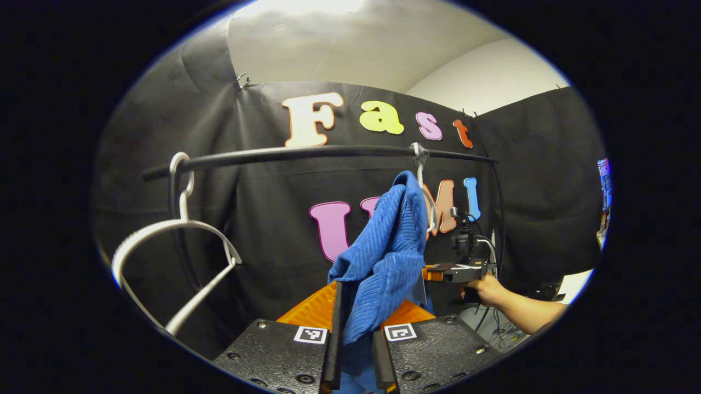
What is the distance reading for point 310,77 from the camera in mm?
1453

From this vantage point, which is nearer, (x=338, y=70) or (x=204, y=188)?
(x=204, y=188)

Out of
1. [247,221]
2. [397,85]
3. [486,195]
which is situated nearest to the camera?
[247,221]

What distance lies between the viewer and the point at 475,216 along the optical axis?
0.885 meters

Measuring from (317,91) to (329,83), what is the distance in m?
0.100

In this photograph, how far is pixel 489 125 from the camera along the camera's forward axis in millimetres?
1005

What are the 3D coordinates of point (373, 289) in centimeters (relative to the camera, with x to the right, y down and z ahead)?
(1.5, 6.3, 9.5)

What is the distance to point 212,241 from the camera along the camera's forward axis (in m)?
0.336

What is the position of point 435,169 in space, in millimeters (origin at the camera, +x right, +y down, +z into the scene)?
(422, -170, 787)

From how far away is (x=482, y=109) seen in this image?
1059mm

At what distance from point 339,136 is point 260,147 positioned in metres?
0.316

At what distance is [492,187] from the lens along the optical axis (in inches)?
40.42

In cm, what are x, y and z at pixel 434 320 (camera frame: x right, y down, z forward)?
(4.3, 7.0, 6.0)

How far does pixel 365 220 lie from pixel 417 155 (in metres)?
0.430

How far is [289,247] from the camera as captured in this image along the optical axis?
55.4 centimetres

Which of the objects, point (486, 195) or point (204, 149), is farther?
point (486, 195)

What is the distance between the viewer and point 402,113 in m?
0.811

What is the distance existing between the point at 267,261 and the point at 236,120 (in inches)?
25.29

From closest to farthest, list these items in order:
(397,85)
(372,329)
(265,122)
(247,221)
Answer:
(372,329) < (247,221) < (265,122) < (397,85)

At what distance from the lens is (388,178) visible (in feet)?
2.295

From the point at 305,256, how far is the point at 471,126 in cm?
160.8

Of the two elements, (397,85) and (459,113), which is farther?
(397,85)

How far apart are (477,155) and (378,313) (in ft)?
4.662
